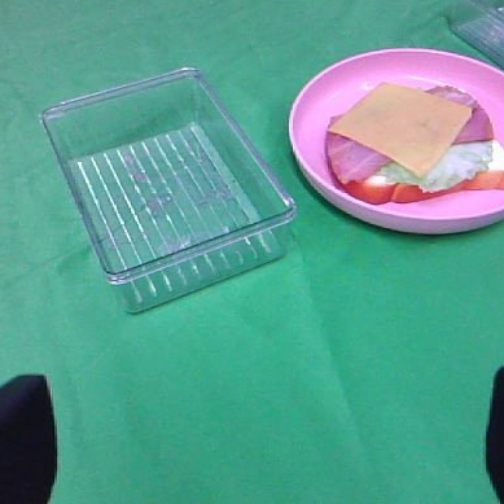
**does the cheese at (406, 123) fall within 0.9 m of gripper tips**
yes

